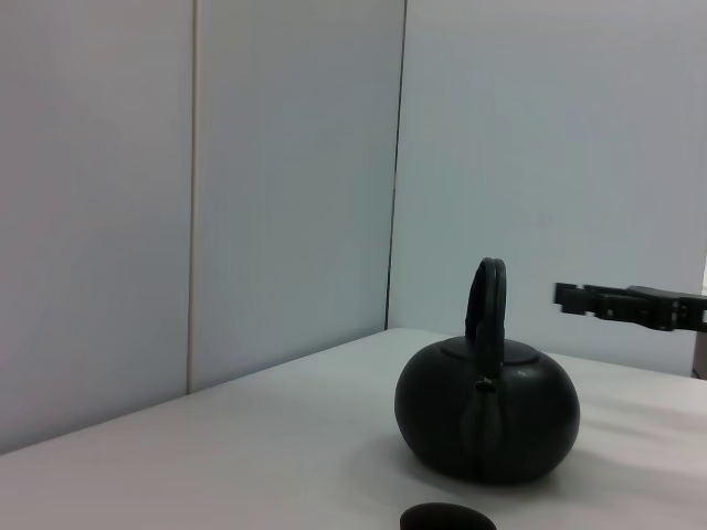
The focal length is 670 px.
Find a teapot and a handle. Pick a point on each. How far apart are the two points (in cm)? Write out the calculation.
Teapot: pixel (487, 415), depth ~ 45.0 cm
Handle: pixel (485, 304), depth ~ 45.8 cm
Offset across the image ~ 7.4 cm
Depth offset = 45.8 - 45.0 = 0.8 cm
Distance = sqrt(offset across the image**2 + depth offset**2) = sqrt(7.4**2 + 0.8**2) = 7.4 cm
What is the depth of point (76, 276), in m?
0.530
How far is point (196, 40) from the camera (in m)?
0.609
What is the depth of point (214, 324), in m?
0.674
